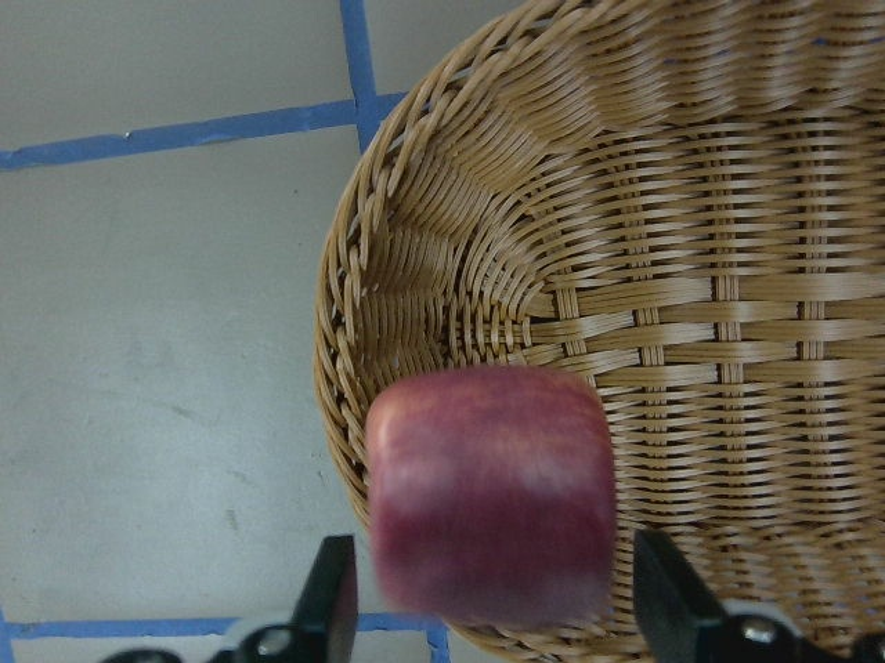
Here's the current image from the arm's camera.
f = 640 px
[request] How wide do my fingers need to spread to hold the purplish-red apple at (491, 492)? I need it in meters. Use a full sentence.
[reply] The purplish-red apple at (491, 492) is roughly 0.069 meters across.
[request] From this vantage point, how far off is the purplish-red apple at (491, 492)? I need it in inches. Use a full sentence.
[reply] The purplish-red apple at (491, 492) is at a depth of 6.9 inches.
